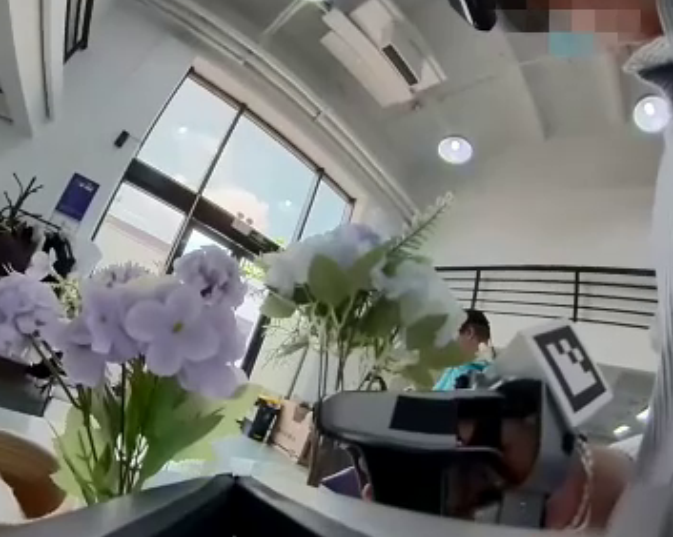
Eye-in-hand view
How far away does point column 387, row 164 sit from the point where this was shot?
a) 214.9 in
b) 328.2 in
a) 214.9 in
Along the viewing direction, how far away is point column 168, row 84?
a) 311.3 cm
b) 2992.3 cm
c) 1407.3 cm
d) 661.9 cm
a) 311.3 cm
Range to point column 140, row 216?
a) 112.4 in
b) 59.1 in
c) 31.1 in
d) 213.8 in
a) 112.4 in
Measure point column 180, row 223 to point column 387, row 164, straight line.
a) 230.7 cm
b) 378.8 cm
b) 378.8 cm
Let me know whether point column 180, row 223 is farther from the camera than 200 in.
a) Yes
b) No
b) No
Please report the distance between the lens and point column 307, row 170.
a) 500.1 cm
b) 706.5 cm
a) 500.1 cm
